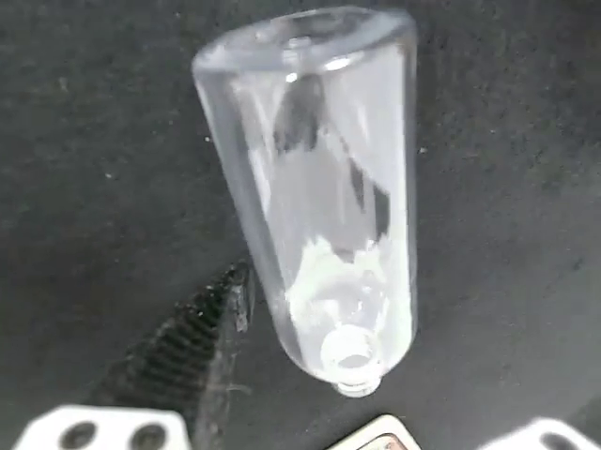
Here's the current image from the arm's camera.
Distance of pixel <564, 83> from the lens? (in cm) 14.3 cm.
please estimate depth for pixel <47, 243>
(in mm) 108 mm.
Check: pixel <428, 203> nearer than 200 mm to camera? Yes.
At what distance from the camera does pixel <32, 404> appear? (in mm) 133 mm.
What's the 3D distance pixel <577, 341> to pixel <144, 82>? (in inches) 10.7 in.
